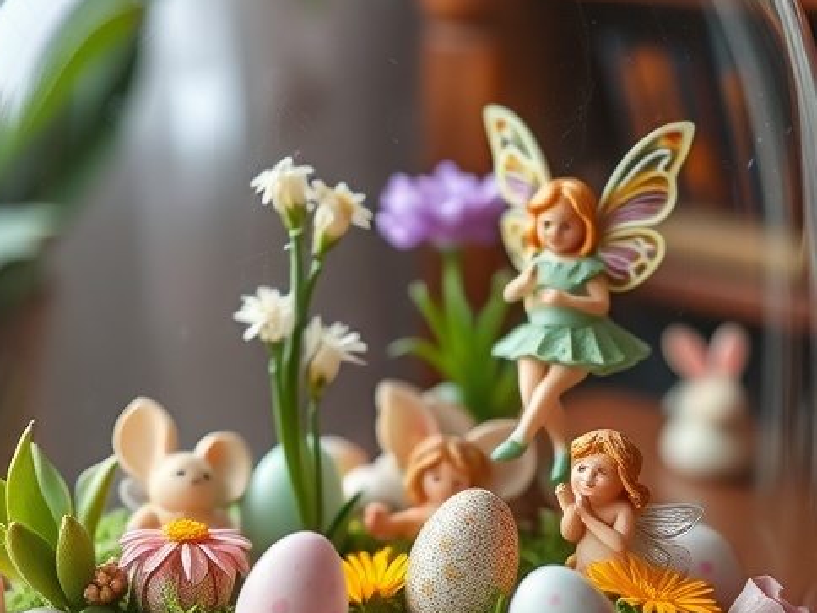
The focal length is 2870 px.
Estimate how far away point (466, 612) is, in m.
0.665
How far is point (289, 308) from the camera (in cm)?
73.2
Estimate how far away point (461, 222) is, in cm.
83.7
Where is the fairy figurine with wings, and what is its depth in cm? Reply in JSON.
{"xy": [574, 265], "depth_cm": 72.8}
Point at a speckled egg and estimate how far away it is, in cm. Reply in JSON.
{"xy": [461, 564], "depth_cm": 66.3}
